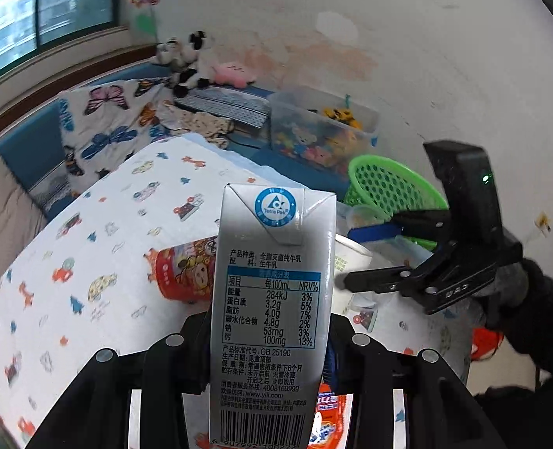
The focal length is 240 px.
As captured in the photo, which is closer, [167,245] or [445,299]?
[445,299]

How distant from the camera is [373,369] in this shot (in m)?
0.060

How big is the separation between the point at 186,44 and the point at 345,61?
79.2 cm

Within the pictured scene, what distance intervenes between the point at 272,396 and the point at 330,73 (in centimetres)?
115.5

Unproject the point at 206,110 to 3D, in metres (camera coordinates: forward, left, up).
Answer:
(1.058, 0.337, 0.568)

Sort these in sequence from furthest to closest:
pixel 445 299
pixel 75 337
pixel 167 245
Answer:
pixel 167 245
pixel 75 337
pixel 445 299

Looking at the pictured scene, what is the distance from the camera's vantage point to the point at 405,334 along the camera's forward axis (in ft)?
0.832

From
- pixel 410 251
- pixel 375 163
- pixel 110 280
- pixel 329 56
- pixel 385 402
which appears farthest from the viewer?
pixel 329 56

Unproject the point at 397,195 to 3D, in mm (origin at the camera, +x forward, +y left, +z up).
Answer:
(569, -314, 77)

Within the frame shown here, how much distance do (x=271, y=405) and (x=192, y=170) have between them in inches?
15.63

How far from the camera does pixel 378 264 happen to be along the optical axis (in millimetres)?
320

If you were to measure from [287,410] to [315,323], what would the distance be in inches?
1.43

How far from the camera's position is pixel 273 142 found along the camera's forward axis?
3.227ft

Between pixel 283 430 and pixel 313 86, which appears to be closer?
pixel 283 430

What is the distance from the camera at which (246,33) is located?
36.34 inches

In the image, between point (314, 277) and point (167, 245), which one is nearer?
point (314, 277)

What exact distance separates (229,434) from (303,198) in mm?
96

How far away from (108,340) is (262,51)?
126.2 cm

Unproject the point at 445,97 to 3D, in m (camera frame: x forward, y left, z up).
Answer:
(0.721, -0.715, 0.537)

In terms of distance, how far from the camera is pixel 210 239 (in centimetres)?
23.3

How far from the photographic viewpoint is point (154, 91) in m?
0.908

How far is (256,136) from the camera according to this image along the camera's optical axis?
1.063 meters

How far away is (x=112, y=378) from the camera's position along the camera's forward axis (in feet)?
0.165
